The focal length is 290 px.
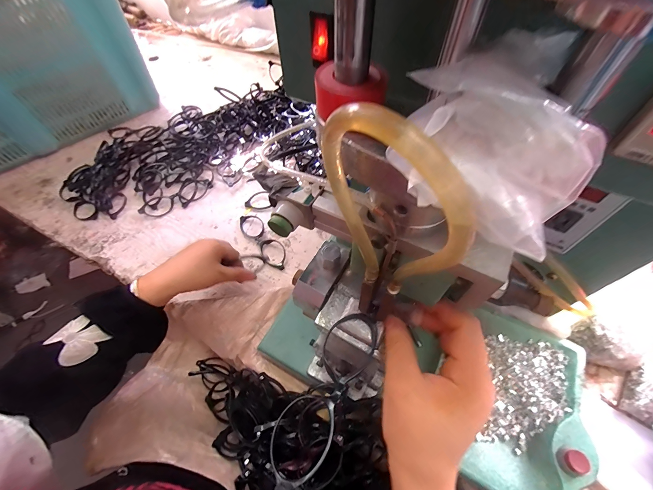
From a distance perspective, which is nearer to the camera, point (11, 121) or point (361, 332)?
point (361, 332)

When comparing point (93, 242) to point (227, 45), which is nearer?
point (93, 242)

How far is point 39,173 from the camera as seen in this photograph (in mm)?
651

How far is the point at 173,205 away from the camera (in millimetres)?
599

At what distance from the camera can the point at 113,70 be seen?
2.209 feet

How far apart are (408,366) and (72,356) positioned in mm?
356

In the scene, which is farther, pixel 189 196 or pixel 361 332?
pixel 189 196

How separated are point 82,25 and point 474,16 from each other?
811 mm

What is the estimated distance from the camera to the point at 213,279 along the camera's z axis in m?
0.41

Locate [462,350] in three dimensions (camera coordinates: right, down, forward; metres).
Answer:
(0.094, 0.073, 0.202)

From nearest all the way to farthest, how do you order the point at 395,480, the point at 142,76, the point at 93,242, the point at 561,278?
the point at 395,480 → the point at 561,278 → the point at 93,242 → the point at 142,76

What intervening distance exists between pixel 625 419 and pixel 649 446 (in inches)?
1.24

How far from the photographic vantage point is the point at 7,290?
1296mm

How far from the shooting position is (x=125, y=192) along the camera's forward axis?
0.61 m

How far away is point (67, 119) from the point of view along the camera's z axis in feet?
2.11

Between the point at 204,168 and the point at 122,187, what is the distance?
17.3 centimetres

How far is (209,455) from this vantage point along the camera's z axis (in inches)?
14.79

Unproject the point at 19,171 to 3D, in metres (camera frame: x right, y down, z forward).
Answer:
(-0.683, -0.162, 0.646)

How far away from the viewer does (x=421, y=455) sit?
19.0cm

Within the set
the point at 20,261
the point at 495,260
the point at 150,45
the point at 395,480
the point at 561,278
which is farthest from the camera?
the point at 20,261

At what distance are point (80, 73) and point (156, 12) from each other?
1.971 ft

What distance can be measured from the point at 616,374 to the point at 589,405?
0.221 feet

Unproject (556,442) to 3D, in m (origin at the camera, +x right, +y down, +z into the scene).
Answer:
(0.245, 0.211, 0.310)
